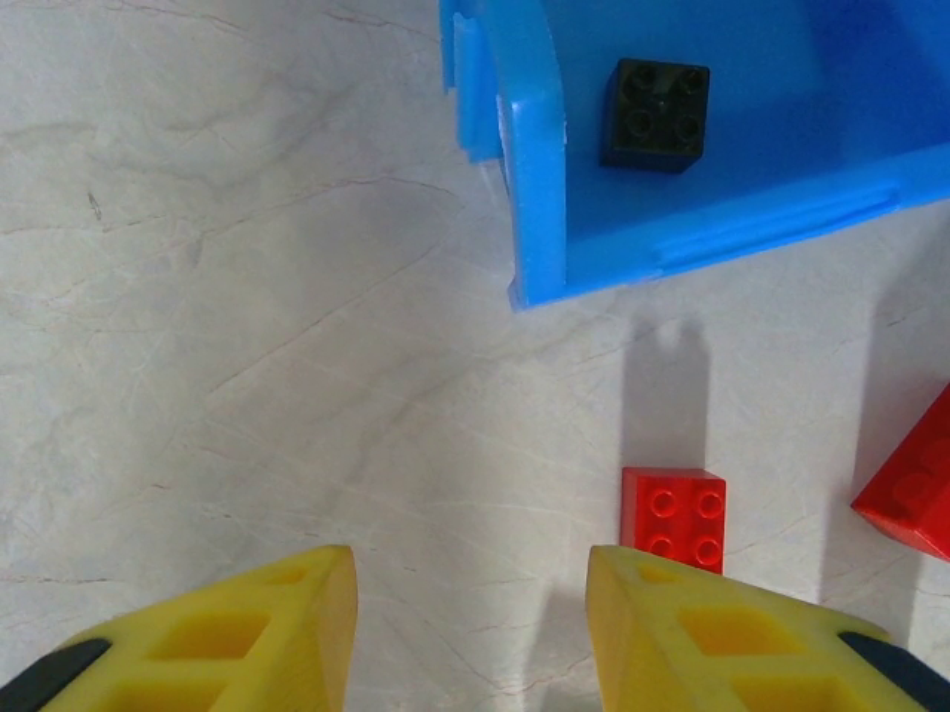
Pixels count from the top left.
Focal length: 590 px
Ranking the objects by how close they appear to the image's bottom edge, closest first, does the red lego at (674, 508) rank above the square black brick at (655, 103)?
yes

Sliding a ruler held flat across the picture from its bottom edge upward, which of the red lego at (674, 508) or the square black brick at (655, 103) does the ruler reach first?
the red lego

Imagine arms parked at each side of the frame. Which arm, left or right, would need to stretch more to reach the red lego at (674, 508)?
left

